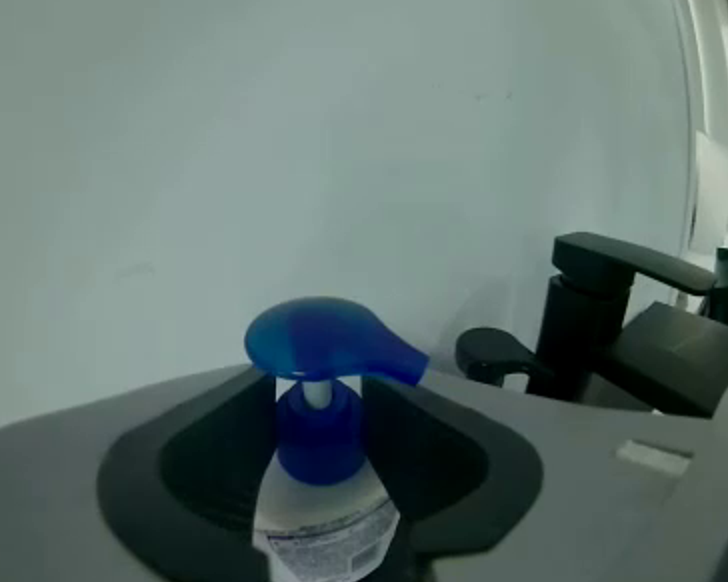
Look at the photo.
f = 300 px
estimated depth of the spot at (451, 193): 17.9 cm
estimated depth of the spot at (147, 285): 12.1 cm
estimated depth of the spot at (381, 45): 12.6 cm
